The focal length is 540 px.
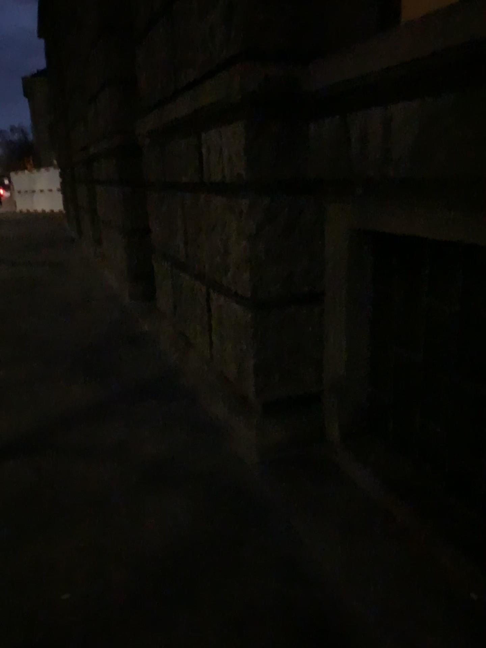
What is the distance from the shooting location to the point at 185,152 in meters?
3.19

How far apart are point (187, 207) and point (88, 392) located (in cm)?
135

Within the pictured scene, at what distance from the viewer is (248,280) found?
7.82 feet

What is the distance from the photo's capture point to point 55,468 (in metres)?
2.62

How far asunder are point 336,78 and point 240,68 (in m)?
0.51

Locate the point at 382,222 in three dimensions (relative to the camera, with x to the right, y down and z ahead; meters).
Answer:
(0.53, -0.36, 2.05)

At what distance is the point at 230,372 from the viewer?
2.94 metres

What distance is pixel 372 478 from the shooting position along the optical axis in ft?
7.46

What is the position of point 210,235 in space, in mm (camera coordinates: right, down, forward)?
(-169, -431, 2861)

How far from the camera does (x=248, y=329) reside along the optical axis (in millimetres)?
2447

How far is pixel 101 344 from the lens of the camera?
4.47 m

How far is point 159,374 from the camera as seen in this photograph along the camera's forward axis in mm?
3764

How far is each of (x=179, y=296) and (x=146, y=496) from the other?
168 cm

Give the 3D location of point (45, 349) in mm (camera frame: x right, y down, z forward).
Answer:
(-1603, 265, 4414)

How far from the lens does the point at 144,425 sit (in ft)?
9.92
